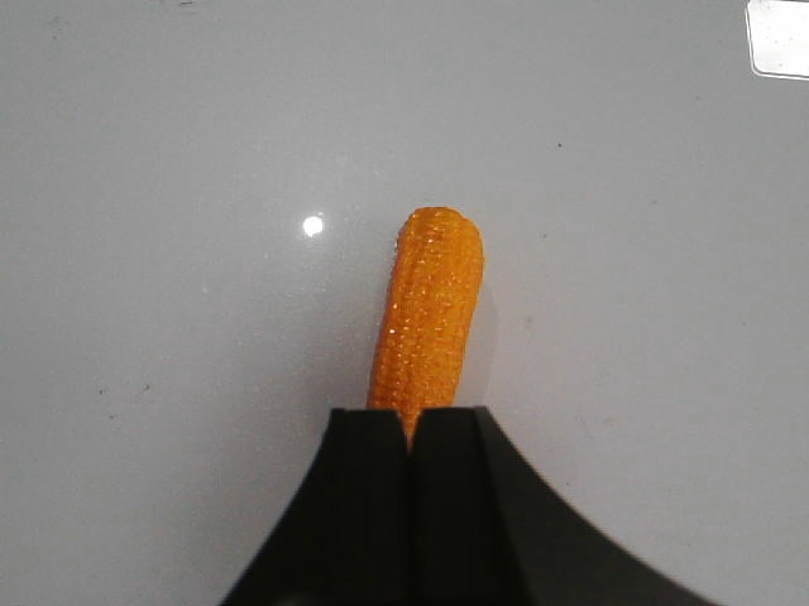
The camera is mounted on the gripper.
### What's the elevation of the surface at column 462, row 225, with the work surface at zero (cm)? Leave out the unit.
4.0

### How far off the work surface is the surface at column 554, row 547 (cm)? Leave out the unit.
22.0

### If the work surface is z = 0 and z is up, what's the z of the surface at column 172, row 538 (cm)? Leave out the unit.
0.0

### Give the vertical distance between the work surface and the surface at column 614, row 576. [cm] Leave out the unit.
22.3

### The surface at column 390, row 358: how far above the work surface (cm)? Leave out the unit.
4.3

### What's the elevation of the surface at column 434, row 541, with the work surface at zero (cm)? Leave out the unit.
21.4

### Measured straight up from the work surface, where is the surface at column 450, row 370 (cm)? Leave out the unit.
3.6

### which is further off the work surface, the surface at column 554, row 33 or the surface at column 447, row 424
surface at column 447, row 424

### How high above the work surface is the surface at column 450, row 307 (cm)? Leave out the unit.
4.2

